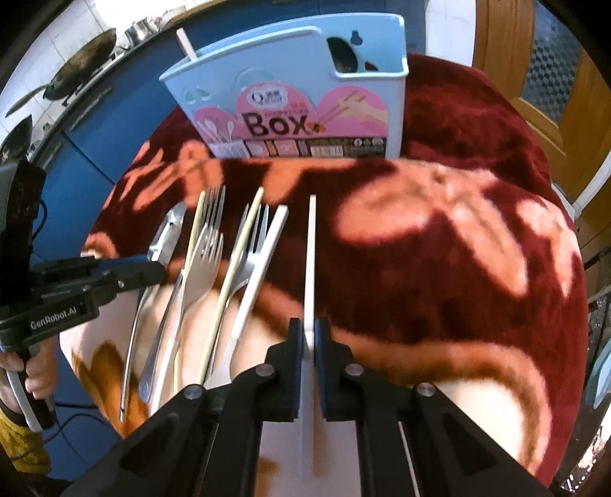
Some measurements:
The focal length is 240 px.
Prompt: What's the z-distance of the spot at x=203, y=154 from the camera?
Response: about 24.6cm

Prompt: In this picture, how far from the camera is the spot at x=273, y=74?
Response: about 11.2cm

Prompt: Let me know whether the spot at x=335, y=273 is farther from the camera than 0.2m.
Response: no

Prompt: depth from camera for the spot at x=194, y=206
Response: about 18.2cm

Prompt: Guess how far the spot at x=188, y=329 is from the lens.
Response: about 14.0cm

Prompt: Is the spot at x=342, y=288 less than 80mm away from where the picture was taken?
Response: no

